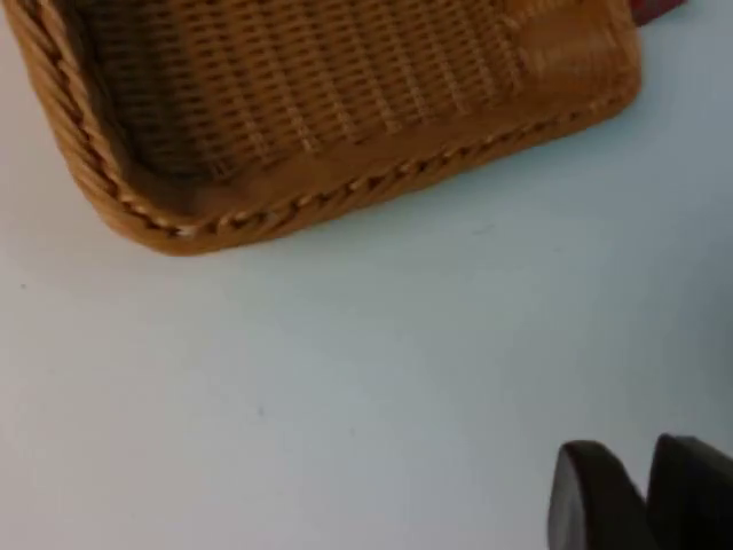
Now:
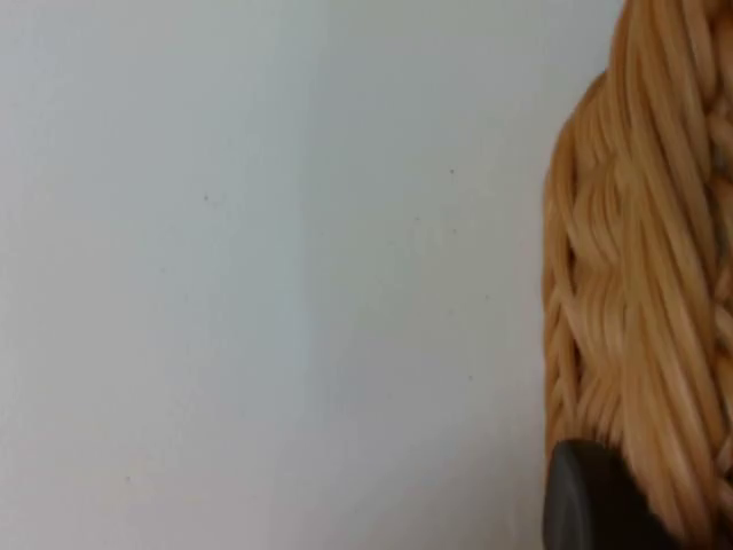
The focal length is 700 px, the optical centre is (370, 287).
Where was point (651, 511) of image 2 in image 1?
on the gripper
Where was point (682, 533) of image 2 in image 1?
on the gripper
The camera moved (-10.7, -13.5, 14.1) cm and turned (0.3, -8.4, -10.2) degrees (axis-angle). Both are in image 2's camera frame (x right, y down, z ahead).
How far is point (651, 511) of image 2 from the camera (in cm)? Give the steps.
Same point in image 1: it moves with the camera, so can't triangulate
Estimated depth ≈ 9.3 cm
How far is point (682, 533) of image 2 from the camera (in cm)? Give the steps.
Same point in image 1: it moves with the camera, so can't triangulate
Estimated depth ≈ 9.6 cm
